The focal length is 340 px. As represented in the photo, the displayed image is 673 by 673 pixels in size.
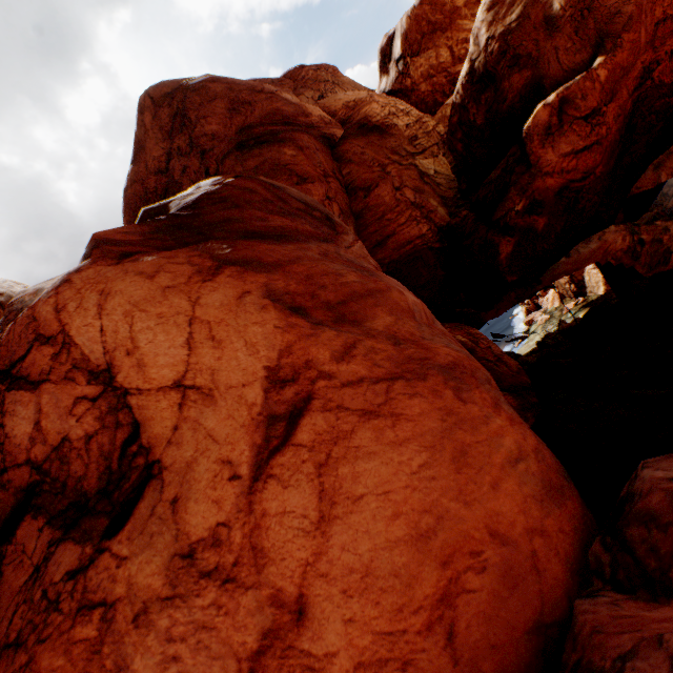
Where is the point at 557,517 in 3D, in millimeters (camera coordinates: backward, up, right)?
(-7129, -3843, 4689)

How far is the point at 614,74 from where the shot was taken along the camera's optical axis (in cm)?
1296

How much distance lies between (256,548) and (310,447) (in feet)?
6.12

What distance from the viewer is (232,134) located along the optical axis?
68.6 feet

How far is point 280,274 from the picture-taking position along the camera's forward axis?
8.62 metres

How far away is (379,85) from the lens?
1330 inches

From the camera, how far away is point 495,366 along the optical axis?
52.6 feet

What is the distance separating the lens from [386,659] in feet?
17.1

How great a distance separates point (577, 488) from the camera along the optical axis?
381 inches

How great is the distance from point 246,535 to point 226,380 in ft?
9.95

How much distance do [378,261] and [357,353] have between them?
1482 centimetres

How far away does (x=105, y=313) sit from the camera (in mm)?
7715

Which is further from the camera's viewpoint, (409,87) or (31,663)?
(409,87)

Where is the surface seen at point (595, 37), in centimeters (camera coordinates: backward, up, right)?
(-1300, 1156, 1001)

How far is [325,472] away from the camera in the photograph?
6.30 meters

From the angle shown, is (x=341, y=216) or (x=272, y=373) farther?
(x=341, y=216)

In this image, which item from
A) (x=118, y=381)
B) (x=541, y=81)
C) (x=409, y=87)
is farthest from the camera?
(x=409, y=87)

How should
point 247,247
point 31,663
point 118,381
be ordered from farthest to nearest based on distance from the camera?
point 247,247 → point 118,381 → point 31,663

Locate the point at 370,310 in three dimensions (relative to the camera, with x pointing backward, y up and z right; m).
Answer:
(-8.98, 0.69, 0.91)

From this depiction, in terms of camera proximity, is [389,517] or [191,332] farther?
[191,332]

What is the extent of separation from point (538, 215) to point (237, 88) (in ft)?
70.1

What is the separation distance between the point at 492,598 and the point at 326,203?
18541 mm

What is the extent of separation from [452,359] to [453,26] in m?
31.6
